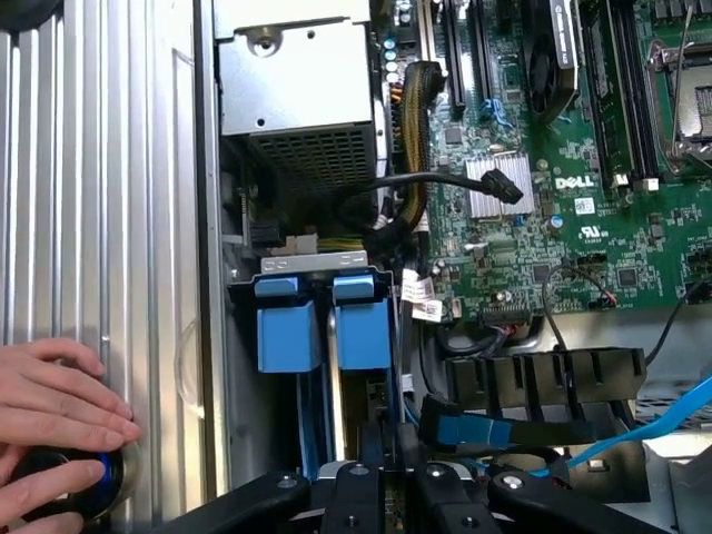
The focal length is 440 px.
### What's the depth of the ribbed tabletop @ column 122, row 166 in this frame?
A: 14.4 inches
B: 42.4 inches
C: 24.7 inches
A: 14.4 inches

### What's the depth of the disk @ column 363, row 334 in this frame?
A: 6.9 inches
B: 4.8 inches
A: 6.9 inches

### What's the depth of pixel column 694, row 167 in this frame?
A: 3.9 inches
B: 5.7 inches
C: 11.9 inches
D: 8.2 inches
C: 11.9 inches

### What's the depth of pixel column 704, row 423 in this frame?
A: 5.4 inches
B: 8.9 inches
C: 3.3 inches
B: 8.9 inches

